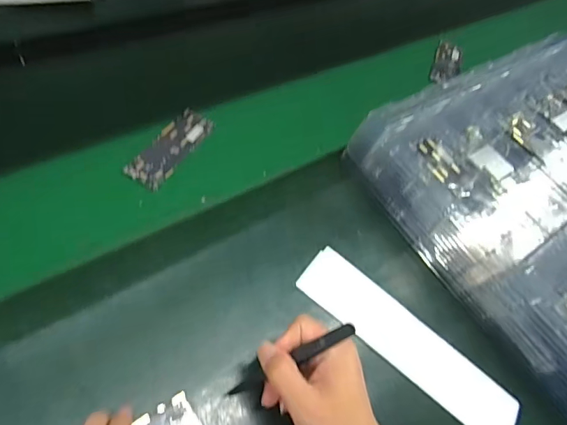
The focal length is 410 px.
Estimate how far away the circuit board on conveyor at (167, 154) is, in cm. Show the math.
Opposite edges: (137, 182), (203, 116)
Physical span ≈ 10.8 cm
Span in the image = √((203 − 137)² + (182 − 116)²) = 93 px
Depth = focal length × physical span / span in the image = 410 × 10.8 / 93 = 47.6 cm
